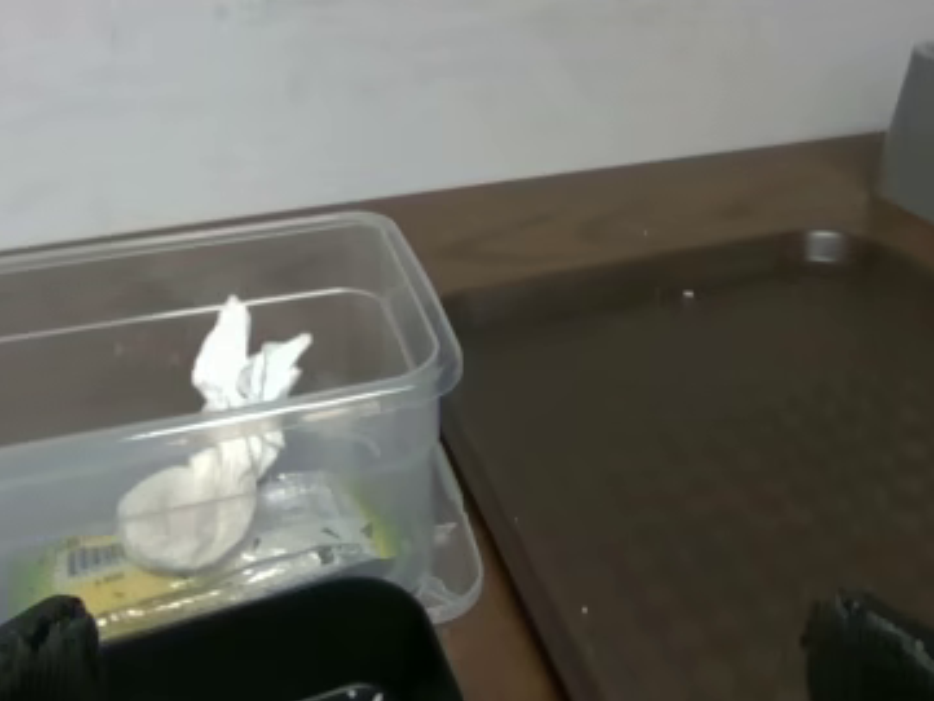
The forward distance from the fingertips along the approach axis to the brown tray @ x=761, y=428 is 24.8cm.
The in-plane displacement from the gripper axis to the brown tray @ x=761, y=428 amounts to 13.9cm to the right and 12.7cm down.
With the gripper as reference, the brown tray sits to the right.
